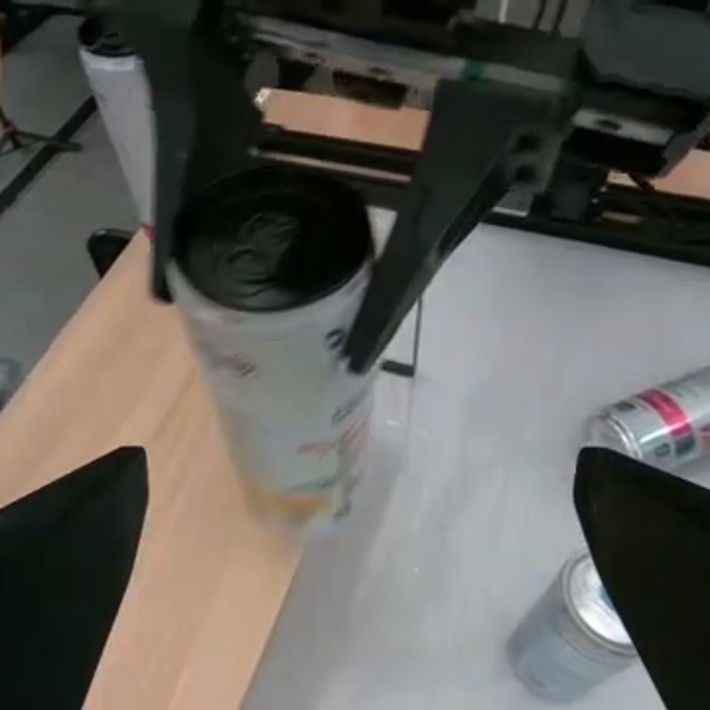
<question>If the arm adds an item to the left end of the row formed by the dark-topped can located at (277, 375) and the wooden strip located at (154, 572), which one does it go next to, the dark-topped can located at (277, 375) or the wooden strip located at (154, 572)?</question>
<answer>the wooden strip</answer>
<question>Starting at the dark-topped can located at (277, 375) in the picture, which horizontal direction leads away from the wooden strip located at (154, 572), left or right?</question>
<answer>right</answer>
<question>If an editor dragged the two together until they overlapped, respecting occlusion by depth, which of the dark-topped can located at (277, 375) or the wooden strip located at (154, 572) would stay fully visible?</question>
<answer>the dark-topped can</answer>
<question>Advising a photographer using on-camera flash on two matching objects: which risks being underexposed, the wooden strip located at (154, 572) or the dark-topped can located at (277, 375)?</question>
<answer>the wooden strip</answer>
